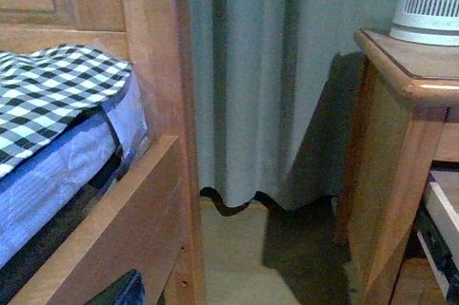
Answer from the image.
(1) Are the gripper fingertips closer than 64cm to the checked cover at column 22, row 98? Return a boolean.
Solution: true
